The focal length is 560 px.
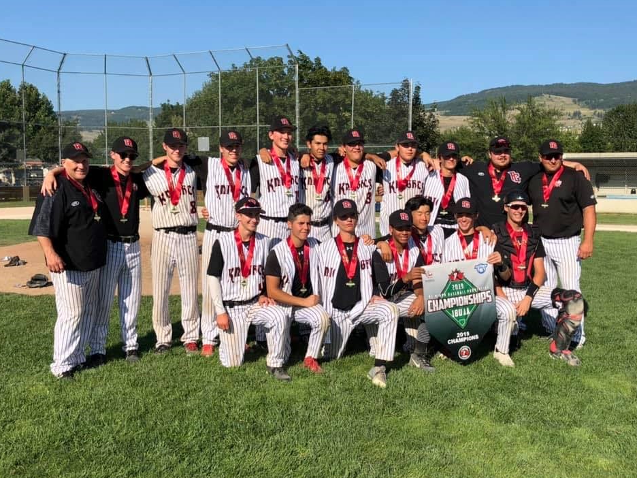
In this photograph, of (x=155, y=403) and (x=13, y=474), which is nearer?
(x=13, y=474)

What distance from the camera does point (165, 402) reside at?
170 inches

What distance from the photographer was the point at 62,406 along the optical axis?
13.8 feet

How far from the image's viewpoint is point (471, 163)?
21.7 ft

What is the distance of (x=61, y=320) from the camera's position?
15.8 ft

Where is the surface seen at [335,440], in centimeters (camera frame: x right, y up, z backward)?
(11, -134, -374)

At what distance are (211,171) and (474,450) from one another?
350 cm

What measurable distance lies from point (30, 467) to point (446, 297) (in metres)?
3.47

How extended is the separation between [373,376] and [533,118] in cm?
5019

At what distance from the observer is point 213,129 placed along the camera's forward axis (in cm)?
2334

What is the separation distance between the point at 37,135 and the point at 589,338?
87.3ft

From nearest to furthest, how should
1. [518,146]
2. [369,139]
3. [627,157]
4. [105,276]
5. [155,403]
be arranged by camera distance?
[155,403], [105,276], [369,139], [627,157], [518,146]

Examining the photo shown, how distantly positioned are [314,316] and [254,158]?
188 cm

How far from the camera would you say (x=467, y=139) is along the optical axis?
2157 inches

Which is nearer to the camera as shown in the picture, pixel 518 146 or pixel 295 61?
pixel 295 61

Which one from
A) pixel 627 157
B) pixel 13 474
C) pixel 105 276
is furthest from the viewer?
pixel 627 157

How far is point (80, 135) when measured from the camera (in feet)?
87.6

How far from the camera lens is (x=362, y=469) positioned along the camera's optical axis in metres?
3.41

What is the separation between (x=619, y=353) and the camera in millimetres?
5650

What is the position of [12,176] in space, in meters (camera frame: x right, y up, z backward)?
(-14.78, 3.04, -27.28)

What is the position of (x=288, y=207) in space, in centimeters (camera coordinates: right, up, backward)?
(-31, 33, -581)

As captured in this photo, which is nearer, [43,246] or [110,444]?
[110,444]

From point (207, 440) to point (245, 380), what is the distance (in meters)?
1.08
